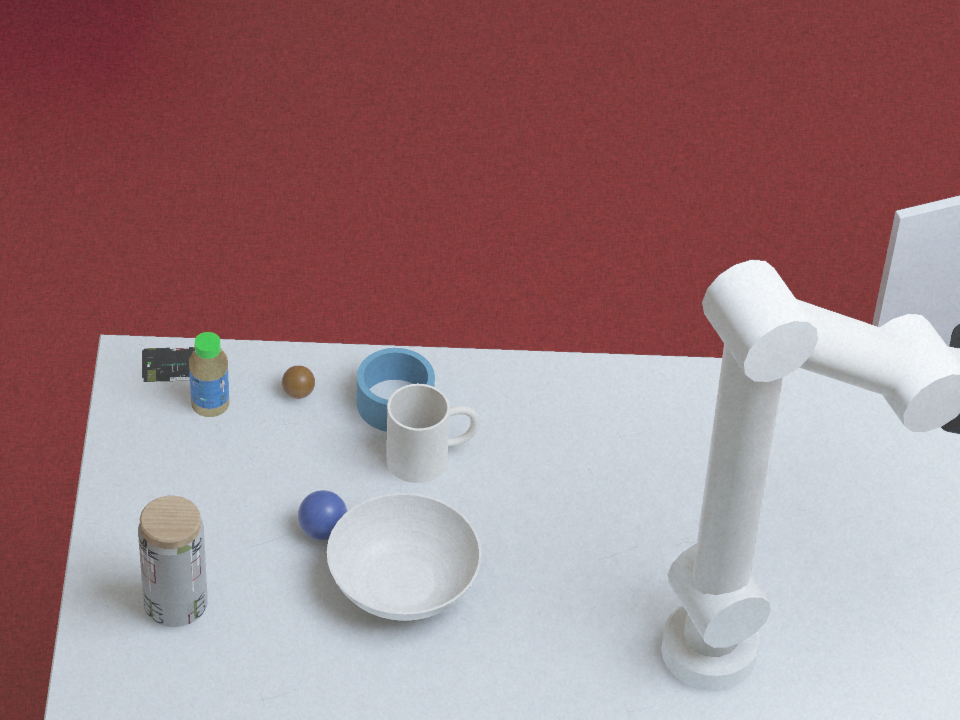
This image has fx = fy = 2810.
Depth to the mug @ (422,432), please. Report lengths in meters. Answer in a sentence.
Looking through the camera, the mug @ (422,432) is about 3.20 metres away.
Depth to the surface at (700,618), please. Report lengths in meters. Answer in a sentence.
Looking through the camera, the surface at (700,618) is about 2.99 metres away.
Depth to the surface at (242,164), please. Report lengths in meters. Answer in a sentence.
Looking through the camera, the surface at (242,164) is about 4.68 metres away.
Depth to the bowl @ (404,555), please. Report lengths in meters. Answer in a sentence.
Looking through the camera, the bowl @ (404,555) is about 3.18 metres away.
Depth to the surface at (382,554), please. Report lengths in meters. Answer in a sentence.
Looking through the camera, the surface at (382,554) is about 3.18 metres away.
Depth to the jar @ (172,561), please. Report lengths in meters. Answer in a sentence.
Looking through the camera, the jar @ (172,561) is about 3.02 metres away.
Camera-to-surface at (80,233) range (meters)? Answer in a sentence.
The surface at (80,233) appears at a camera distance of 4.55 metres.
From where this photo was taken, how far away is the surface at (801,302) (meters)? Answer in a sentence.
The surface at (801,302) appears at a camera distance of 2.72 metres.
